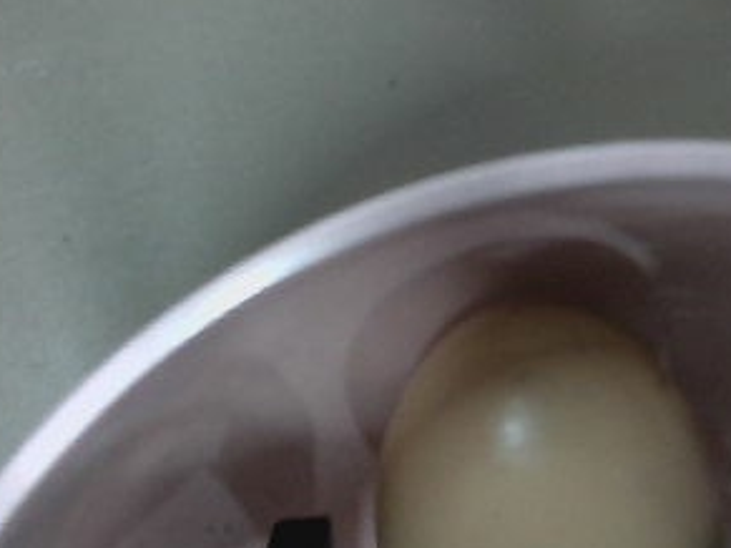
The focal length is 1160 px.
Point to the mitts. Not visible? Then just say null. null
Give me the range from the camera to the tan oval egg located at (548,536). I need it in mm. Digits only. Not visible? Then just say null. 141
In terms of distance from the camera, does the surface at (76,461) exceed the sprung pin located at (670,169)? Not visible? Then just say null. null
